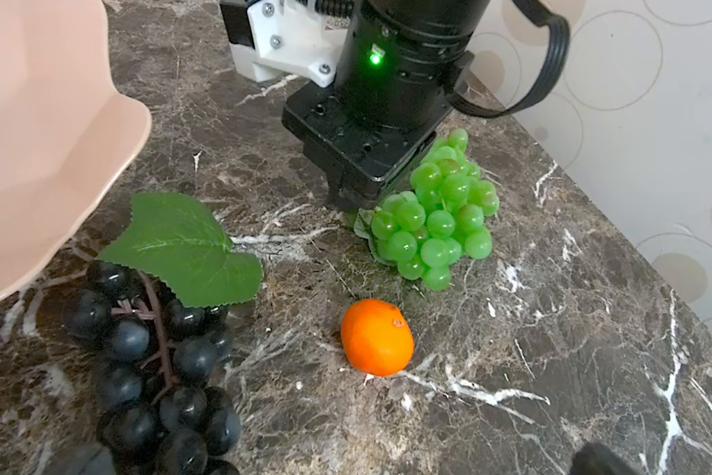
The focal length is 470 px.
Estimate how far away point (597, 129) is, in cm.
57.2
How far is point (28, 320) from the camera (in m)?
0.22
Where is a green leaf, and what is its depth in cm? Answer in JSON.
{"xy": [182, 247], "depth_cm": 23.0}
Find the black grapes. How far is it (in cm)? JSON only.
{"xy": [167, 412], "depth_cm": 18.7}
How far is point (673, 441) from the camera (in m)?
0.36
